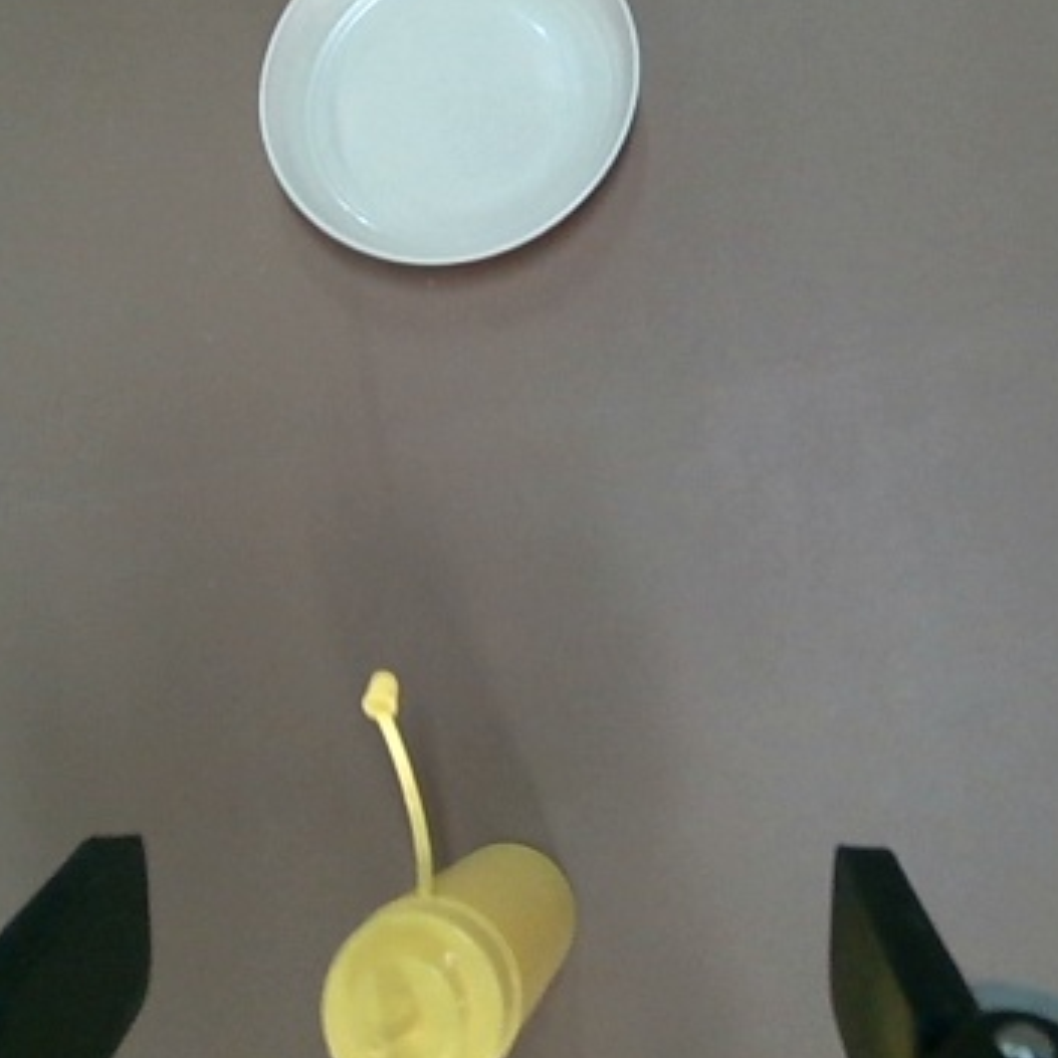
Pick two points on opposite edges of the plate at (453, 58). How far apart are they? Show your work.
Real size: about 19.7 cm
Edges: (263, 85), (637, 85)
Apparent size = 637 - 263 = 374 px
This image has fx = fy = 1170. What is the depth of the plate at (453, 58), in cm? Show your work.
Depth = focal length * real size / apparent size = 1170 * 19.7 / 374 = 61.6 cm
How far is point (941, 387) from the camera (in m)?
0.554
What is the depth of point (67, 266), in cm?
63.0
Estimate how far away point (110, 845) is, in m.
0.144
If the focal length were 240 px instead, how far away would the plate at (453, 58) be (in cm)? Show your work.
Depth = focal length * real size / apparent size = 240 * 19.7 / 374 = 12.6 cm
